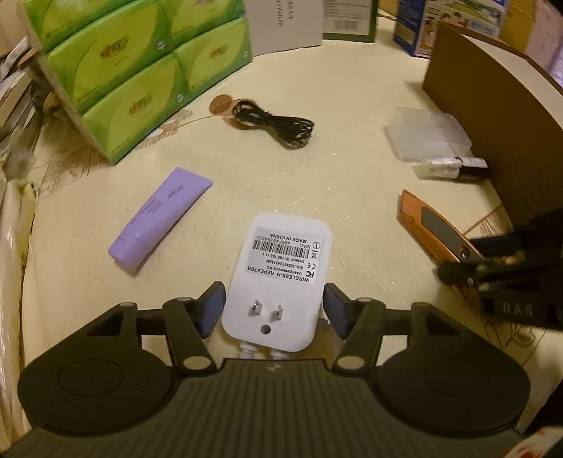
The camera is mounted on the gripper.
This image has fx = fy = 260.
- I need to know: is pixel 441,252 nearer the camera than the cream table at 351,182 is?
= yes
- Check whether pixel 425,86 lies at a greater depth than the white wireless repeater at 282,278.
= yes
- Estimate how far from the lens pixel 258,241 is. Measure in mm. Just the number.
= 163
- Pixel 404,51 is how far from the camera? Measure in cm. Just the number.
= 38.6
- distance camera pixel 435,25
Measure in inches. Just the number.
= 12.0
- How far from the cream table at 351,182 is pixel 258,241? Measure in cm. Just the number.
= 11.4
